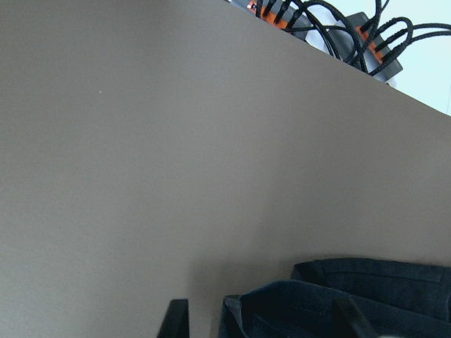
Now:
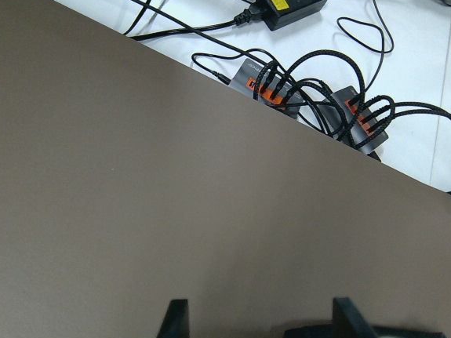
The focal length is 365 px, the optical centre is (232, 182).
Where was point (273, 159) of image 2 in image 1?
[279, 84]
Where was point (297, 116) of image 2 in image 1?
[305, 42]
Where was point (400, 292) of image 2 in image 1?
[416, 227]
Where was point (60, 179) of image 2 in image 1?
[42, 102]
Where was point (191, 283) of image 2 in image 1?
[193, 215]
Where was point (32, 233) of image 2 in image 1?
[13, 160]
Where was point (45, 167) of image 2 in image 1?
[24, 88]
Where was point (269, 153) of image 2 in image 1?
[275, 77]
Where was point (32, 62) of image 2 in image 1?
out of view
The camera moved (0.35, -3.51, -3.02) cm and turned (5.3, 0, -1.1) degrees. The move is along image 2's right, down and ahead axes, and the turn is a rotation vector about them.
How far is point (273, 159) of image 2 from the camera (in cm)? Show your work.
Same point in image 1: (279, 84)
Lens distortion: small
Corrected for the turn = (279, 84) rotated by (-5.3, 0, 1.1) degrees = (280, 120)
Disparity in y = 120 − 159 = -39 px
Pixels from centre = 120 − 182 = -62 px
Depth = (focal length × move down − pixels from centre × move ahead) ÷ disparity = (365 × (-3.51) − (-62) × (-3.02)) ÷ (-39) = (-1281.15 − 187.24) ÷ (-39) = -1468.39 ÷ (-39) = 37.7 cm
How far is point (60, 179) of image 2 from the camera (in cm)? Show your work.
Same point in image 1: (42, 102)
Lens distortion: small
Corrected for the turn = (42, 102) rotated by (-5.3, 0, 1.1) degrees = (46, 133)
Disparity in y = 133 − 179 = -46 px
Pixels from centre = 133 − 182 = -49 px
Depth = (focal length × move down − pixels from centre × move ahead) ÷ disparity = (365 × (-3.51) − (-49) × (-3.02)) ÷ (-46) = (-1281.15 − 147.98) ÷ (-46) = -1429.13 ÷ (-46) = 31.1 cm
